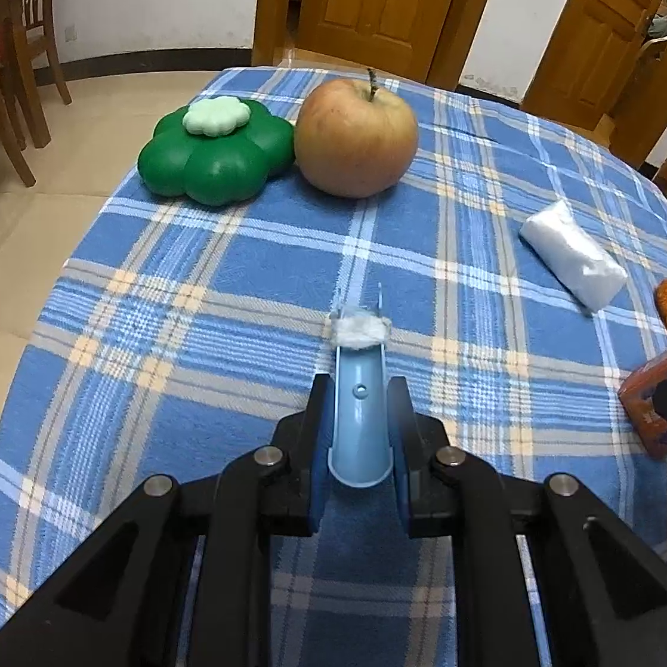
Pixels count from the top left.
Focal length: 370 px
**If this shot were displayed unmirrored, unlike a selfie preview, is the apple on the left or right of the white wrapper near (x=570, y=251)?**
left

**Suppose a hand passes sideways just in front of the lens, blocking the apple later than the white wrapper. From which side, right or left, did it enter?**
right

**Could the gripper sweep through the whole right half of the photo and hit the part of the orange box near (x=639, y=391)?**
yes

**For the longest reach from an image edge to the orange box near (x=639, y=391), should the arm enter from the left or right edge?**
left

